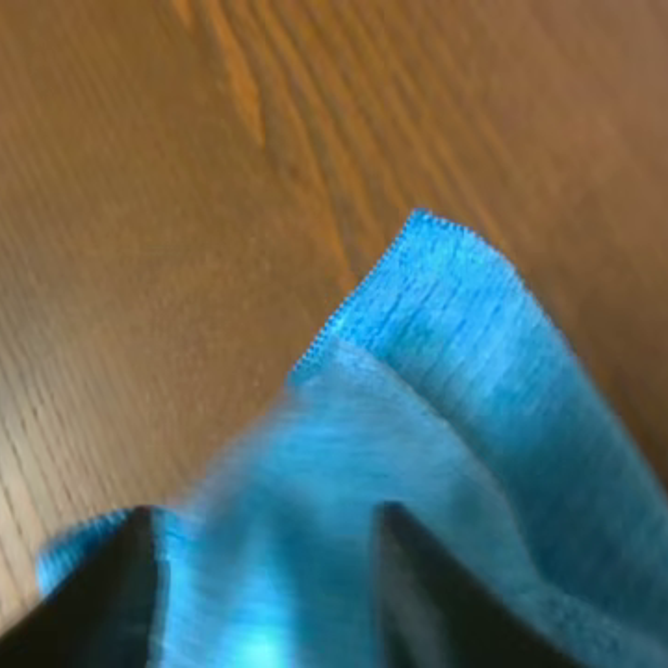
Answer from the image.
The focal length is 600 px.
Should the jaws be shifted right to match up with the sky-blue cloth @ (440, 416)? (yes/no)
Yes
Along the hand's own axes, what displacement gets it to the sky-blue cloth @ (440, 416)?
Right: 6.5cm; down: 4.7cm; forward: 11.4cm
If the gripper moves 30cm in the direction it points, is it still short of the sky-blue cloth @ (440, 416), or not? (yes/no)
No
